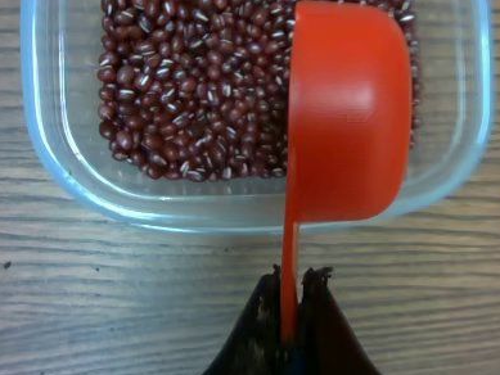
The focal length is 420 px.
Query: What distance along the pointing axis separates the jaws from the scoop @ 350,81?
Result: Counting only the direction the gripper points, the scoop @ 350,81 is ahead of the jaw tips by 0.7 inches.
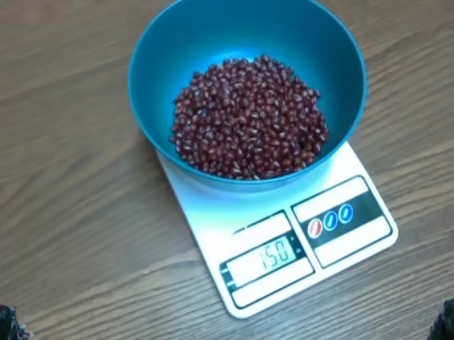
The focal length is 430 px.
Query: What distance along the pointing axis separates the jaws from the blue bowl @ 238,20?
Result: Counting only the direction the gripper points, the blue bowl @ 238,20 is ahead of the jaw tips by 12.1 inches.
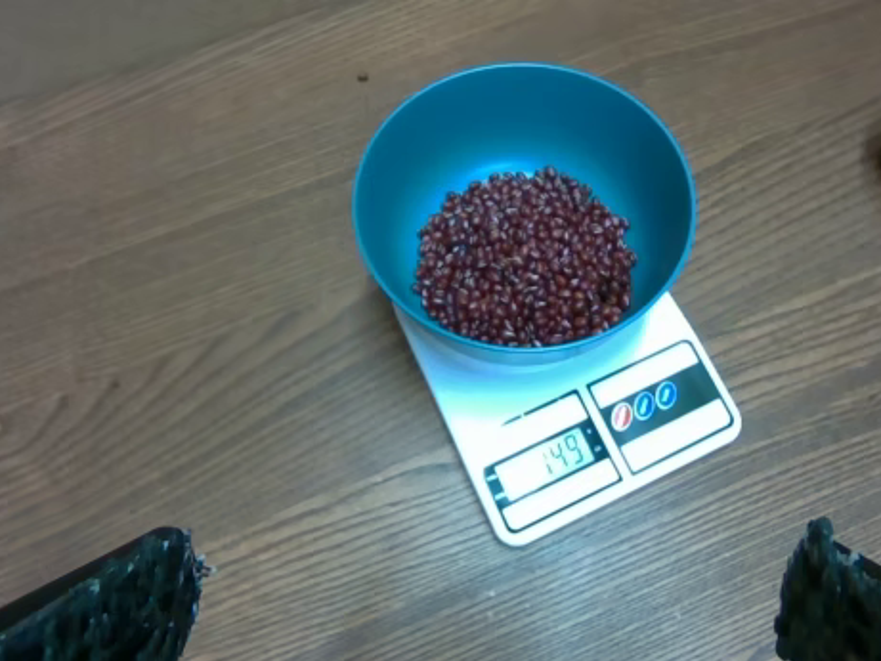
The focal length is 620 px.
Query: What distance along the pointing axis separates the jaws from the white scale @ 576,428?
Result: Counting only the direction the gripper points, the white scale @ 576,428 is ahead of the jaw tips by 8.6 inches.
